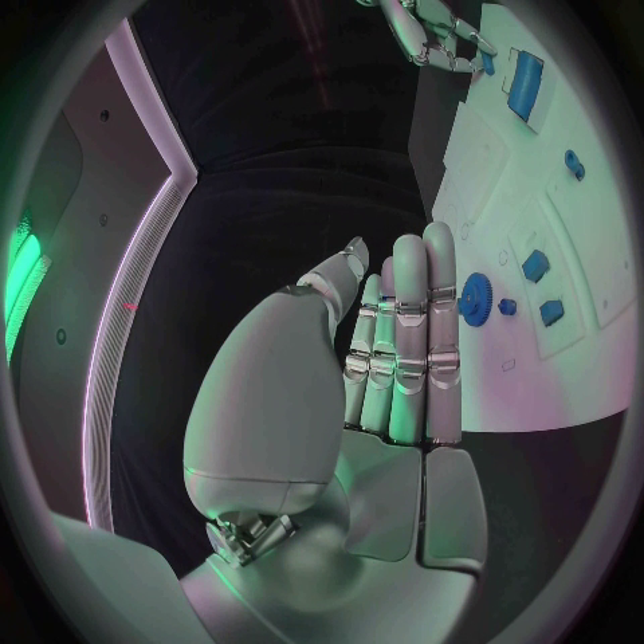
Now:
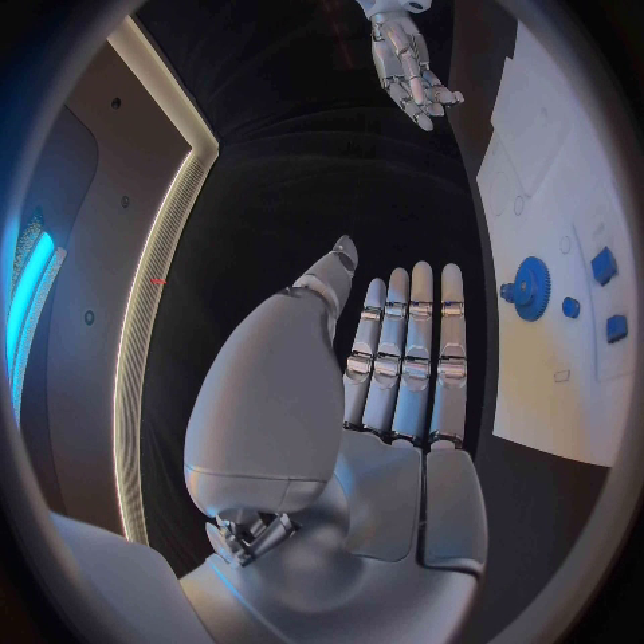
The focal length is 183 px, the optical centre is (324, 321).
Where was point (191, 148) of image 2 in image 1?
[170, 173]
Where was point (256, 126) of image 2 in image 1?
[234, 158]
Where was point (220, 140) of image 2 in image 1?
[199, 168]
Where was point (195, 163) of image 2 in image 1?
[173, 188]
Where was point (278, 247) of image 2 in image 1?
[251, 277]
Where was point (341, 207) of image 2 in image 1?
[311, 240]
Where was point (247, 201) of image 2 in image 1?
[222, 232]
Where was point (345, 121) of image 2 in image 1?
[317, 159]
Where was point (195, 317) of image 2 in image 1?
[168, 344]
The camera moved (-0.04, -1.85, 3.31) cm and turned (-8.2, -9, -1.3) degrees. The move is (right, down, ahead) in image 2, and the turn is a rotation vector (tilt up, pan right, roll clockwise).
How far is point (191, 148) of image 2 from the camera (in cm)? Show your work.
In image 1: (170, 173)
Lens distortion: too large to triangulate
Estimated depth: about 102.2 cm
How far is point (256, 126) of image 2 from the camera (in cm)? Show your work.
In image 1: (234, 158)
Lens distortion: too large to triangulate
Estimated depth: about 109.0 cm
